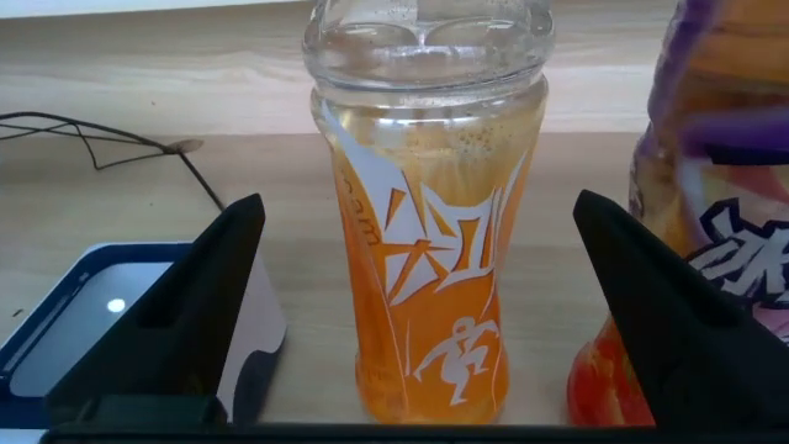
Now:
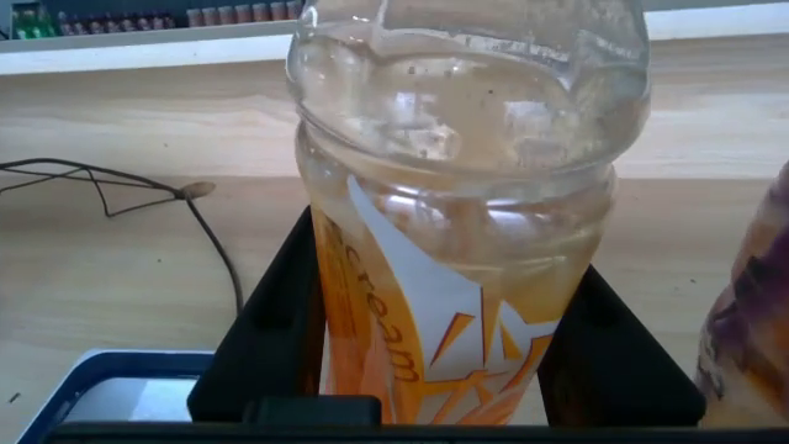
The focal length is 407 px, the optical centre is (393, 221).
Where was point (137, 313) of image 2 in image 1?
hidden
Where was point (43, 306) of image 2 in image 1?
[38, 242]
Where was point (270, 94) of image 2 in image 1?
[259, 50]
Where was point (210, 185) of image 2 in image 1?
[198, 142]
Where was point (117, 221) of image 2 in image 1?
[107, 173]
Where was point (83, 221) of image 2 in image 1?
[72, 172]
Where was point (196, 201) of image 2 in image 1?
[187, 155]
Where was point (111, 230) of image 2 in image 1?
[101, 179]
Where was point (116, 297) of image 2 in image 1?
[110, 234]
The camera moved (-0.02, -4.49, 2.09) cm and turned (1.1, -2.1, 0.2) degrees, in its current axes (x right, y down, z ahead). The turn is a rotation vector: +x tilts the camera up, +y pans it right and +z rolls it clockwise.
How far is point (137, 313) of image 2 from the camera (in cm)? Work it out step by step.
Same point in image 1: hidden, so can't triangulate
Estimated depth: about 31.7 cm
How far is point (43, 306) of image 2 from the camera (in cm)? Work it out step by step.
Same point in image 1: (38, 242)
Lens distortion: small
Corrected for the turn = (38, 242) rotated by (-1.1, 2.1, -0.2) degrees = (63, 250)
Shift in y = 250 - 306 = -56 px
Pixels from centre = 250 - 221 = 29 px
Depth = (focal length * move down - pixels from centre * move ahead) / shift = (407 * (-4.49) - 29 * 2.09) / (-56) = (-1827.43 - 60.61) / (-56) = -1888.04 / (-56) = 33.7 cm
